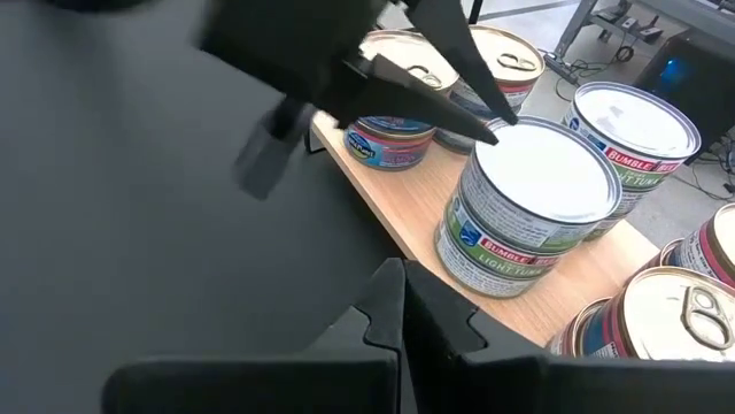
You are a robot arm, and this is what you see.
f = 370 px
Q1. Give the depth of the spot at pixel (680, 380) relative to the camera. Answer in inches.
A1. 1.4 in

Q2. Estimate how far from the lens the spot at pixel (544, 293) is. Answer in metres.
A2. 0.272 m

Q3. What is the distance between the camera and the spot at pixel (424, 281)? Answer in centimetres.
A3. 8.9 cm

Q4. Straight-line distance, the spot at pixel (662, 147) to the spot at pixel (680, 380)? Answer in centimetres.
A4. 26.8 cm

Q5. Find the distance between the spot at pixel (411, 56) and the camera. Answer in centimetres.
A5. 29.4 cm

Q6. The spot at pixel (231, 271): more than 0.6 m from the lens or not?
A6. No

